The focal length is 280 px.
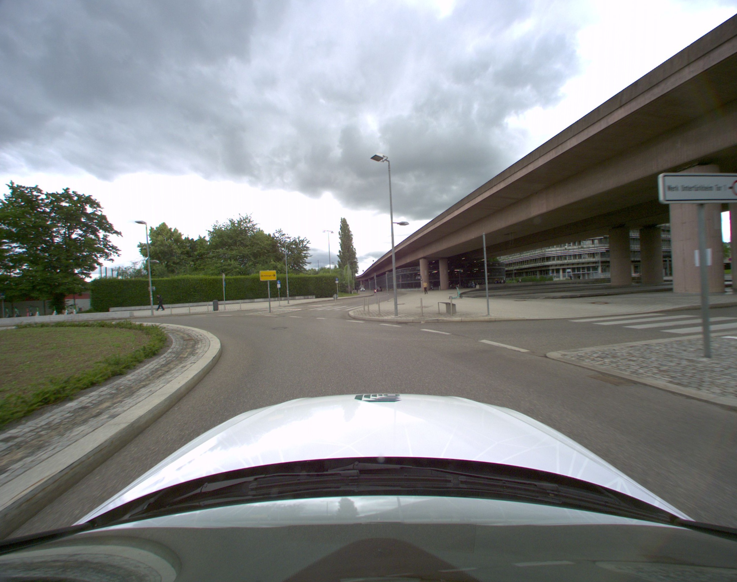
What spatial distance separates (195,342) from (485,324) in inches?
411

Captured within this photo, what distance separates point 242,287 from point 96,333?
28.7 meters

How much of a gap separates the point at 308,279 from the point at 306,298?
9.97ft

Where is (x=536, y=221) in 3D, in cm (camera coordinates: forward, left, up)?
(3084, -1821, 746)

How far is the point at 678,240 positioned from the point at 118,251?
55.9 meters

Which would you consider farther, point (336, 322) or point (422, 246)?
point (422, 246)

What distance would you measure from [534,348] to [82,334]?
1696 cm

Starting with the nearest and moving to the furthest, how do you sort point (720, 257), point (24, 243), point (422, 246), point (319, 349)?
point (319, 349) < point (720, 257) < point (24, 243) < point (422, 246)

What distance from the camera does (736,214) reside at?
17657 mm

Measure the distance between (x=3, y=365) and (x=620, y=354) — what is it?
12.9 m

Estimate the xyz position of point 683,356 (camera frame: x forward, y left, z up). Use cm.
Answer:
(505, -566, -121)

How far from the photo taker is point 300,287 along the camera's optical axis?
43.9 m

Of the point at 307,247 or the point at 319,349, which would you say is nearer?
the point at 319,349

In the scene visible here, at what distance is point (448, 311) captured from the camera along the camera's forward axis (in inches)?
555

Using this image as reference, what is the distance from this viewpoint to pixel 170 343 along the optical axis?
29.0ft

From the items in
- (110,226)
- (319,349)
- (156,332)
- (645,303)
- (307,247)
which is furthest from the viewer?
(307,247)

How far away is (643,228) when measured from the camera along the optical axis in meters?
36.4

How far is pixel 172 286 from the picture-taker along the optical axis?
3564 cm

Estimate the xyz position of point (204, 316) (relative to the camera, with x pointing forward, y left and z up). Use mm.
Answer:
(23759, 14560, -2276)

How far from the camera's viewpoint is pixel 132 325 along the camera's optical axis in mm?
13686

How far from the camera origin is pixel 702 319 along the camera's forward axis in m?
8.66

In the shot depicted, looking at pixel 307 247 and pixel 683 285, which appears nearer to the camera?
pixel 683 285

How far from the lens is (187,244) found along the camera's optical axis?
48552mm
